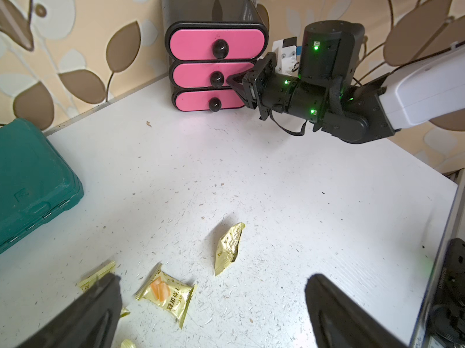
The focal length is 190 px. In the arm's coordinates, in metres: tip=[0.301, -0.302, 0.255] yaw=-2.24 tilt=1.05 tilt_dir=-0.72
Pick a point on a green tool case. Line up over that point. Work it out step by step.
Green tool case: at (7, 185)
Where the gripper would land: (200, 300)
Offset right in the image ≈ -0.302 m
Offset up in the image ≈ 0.138 m
Image right, in the arm's axes = (cos(yaw), sin(yaw)) = (cos(-2.24), sin(-2.24)) = (-0.620, -0.784)
Image up, in the arm's axes = (-sin(yaw), cos(yaw)) = (0.784, -0.620)
Move = offset right × image right + offset up × image up = -0.302 × (-0.620, -0.784) + 0.138 × (0.784, -0.620) = (0.295, 0.151) m
Goal = tip + move = (0.301, -0.302) + (0.295, 0.151) = (0.596, -0.151) m
Length of the move = √(0.295² + 0.151²) = 0.331 m
Lined up before moving (within 0.02 m)? 0.331 ≥ 0.02, so no
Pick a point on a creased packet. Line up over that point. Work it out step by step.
Creased packet: at (164, 290)
Where the gripper would land: (200, 300)
Offset right in the image ≈ -0.052 m
Offset up in the image ≈ 0.011 m
Image right, in the arm's axes = (cos(yaw), sin(yaw)) = (cos(-2.24), sin(-2.24)) = (-0.620, -0.784)
Image up, in the arm's axes = (-sin(yaw), cos(yaw)) = (0.784, -0.620)
Move = offset right × image right + offset up × image up = -0.052 × (-0.620, -0.784) + 0.011 × (0.784, -0.620) = (0.041, 0.034) m
Goal = tip + move = (0.301, -0.302) + (0.041, 0.034) = (0.342, -0.268) m
Length of the move = √(0.041² + 0.034²) = 0.053 m
Lined up before moving (within 0.02 m)? 0.053 ≥ 0.02, so no
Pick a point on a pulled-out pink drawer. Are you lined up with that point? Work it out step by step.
Pulled-out pink drawer: at (189, 75)
Where the gripper would land: (200, 300)
Offset right in the image ≈ -0.039 m
Offset up in the image ≈ 0.371 m
Image right, in the arm's axes = (cos(yaw), sin(yaw)) = (cos(-2.24), sin(-2.24)) = (-0.620, -0.784)
Image up, in the arm's axes = (-sin(yaw), cos(yaw)) = (0.784, -0.620)
Move = offset right × image right + offset up × image up = -0.039 × (-0.620, -0.784) + 0.371 × (0.784, -0.620) = (0.315, -0.199) m
Goal = tip + move = (0.301, -0.302) + (0.315, -0.199) = (0.616, -0.501) m
Length of the move = √(0.315² + (-0.199)²) = 0.373 m
Lined up (within 0.02 m)? 0.373 ≥ 0.02, so no
